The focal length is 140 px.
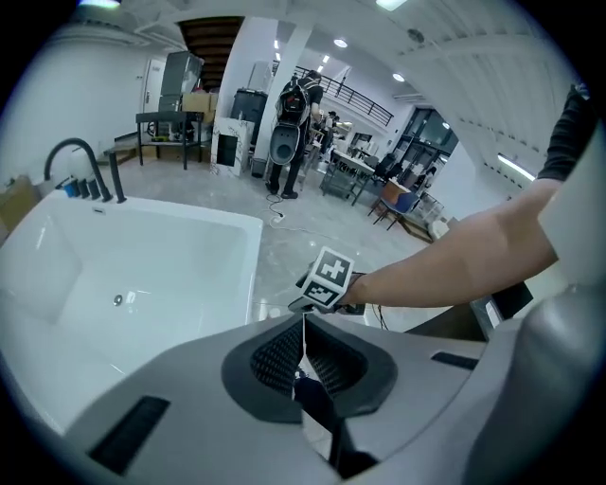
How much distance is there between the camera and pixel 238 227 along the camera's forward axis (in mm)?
437

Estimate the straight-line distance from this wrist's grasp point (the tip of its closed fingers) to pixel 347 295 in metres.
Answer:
0.173

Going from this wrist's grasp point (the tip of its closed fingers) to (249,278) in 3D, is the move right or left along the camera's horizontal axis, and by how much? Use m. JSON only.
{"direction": "left", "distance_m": 0.133}

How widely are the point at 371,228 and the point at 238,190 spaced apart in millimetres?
2074

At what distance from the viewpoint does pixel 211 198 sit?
141.4 cm

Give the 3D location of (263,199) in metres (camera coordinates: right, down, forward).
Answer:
(-0.474, -0.577, 1.725)

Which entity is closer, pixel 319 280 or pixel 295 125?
pixel 319 280

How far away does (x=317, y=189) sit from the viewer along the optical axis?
8.509 ft

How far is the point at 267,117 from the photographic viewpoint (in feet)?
5.516

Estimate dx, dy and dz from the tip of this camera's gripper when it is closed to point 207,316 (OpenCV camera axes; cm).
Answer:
(-19.6, 9.1, 13.1)

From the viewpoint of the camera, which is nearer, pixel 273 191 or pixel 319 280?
pixel 319 280

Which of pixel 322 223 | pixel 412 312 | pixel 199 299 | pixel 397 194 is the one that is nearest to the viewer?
pixel 199 299

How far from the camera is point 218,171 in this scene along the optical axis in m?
1.787

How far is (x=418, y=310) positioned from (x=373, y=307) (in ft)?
2.327

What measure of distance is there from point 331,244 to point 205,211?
1.272 metres

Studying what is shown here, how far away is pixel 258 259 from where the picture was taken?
1077mm

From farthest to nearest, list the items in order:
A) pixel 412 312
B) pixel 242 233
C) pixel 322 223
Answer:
pixel 322 223, pixel 412 312, pixel 242 233

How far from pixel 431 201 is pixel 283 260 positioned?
4.949 m

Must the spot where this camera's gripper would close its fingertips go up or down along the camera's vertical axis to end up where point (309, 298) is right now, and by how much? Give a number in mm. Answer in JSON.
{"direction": "down", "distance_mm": 50}

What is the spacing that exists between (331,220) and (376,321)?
1.337 m

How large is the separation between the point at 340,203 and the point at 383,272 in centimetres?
248.0

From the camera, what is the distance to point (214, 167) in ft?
5.681

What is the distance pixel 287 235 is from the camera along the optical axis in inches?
54.59

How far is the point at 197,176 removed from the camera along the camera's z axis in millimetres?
1644

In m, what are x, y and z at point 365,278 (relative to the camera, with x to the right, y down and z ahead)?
(0.117, 0.061, 0.243)

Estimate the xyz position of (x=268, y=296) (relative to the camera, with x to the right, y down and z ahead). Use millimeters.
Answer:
(-215, 333, 895)

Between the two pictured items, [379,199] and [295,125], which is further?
[379,199]
